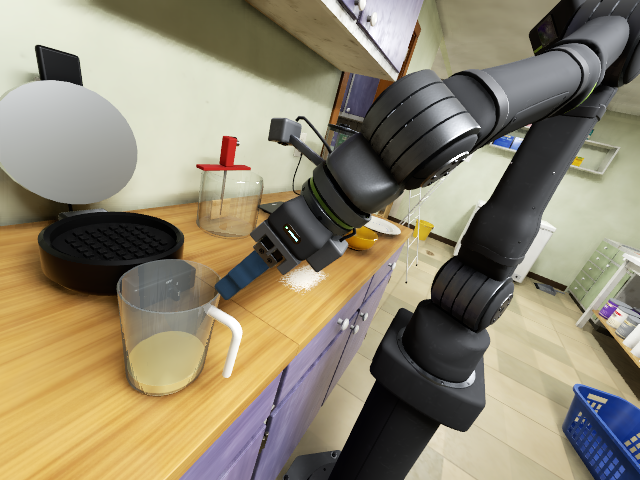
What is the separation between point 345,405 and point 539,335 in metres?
2.28

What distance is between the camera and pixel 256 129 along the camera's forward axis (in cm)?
107.2

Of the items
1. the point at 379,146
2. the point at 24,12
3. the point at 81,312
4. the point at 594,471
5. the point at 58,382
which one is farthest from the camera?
the point at 594,471

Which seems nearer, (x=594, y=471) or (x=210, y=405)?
(x=210, y=405)

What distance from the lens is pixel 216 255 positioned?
68.5 cm

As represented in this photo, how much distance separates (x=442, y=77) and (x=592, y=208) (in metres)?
2.69

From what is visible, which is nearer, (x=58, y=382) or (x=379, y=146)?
(x=379, y=146)

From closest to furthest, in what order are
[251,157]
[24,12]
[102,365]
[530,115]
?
1. [530,115]
2. [102,365]
3. [24,12]
4. [251,157]

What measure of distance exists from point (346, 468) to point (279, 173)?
1.13 meters

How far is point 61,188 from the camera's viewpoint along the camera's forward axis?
51.9cm

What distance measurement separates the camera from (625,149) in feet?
11.12

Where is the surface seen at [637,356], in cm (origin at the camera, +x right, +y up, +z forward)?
(250.6, -91.9, 218.7)

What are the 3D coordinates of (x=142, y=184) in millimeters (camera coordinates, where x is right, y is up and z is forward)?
(-501, 157, 783)

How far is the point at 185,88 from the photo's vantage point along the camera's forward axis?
2.545ft

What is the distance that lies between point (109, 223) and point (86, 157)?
0.442 ft

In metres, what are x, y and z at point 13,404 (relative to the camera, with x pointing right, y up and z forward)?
(-0.332, -0.178, 0.300)

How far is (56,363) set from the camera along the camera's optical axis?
35.1 centimetres

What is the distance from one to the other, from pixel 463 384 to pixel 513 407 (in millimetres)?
1633

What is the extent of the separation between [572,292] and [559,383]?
243.0cm

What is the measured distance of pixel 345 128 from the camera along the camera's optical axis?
1165 millimetres

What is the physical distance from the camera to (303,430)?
1048 mm

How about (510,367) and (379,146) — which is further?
(510,367)

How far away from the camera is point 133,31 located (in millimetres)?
625
